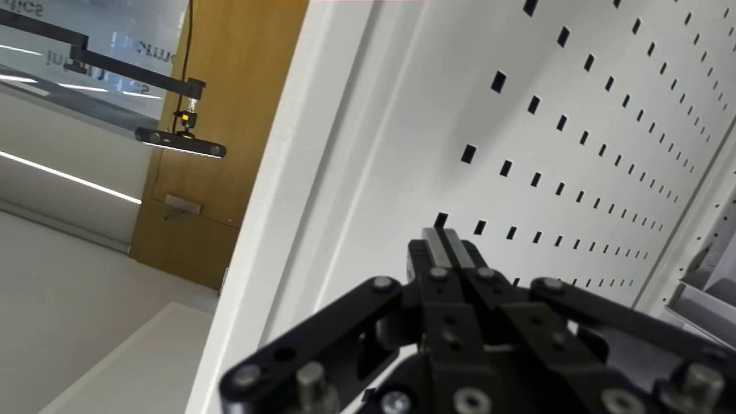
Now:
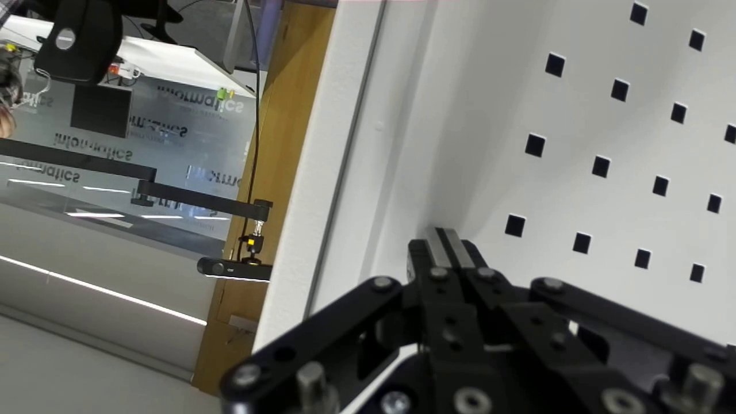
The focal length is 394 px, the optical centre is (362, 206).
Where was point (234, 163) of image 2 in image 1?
[167, 36]
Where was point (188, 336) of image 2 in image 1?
[122, 211]
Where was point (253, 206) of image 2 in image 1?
[187, 84]
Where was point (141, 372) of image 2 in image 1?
[75, 242]
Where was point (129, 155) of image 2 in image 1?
[39, 10]
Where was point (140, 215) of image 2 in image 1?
[59, 84]
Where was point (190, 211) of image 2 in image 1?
[118, 85]
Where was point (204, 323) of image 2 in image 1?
[139, 201]
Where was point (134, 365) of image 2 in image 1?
[67, 236]
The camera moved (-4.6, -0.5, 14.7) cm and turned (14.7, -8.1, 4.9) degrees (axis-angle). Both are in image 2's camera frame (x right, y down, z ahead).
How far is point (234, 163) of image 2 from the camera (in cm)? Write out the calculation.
Match in image 1: (167, 36)
Lens distortion: small
Without the rotation = (167, 36) rotated by (-14.7, 8.1, -4.9) degrees = (234, 165)
Disparity in y = 165 - 163 = 2 px, too small to triangulate
Depth ≈ 329.4 cm
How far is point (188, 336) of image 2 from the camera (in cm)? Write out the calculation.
Match in image 1: (122, 211)
Lens distortion: small
Without the rotation = (122, 211) rotated by (-14.7, 8.1, -4.9) degrees = (190, 329)
Disparity in y = 329 - 336 = -7 px, too small to triangulate
Depth ≈ 305.9 cm
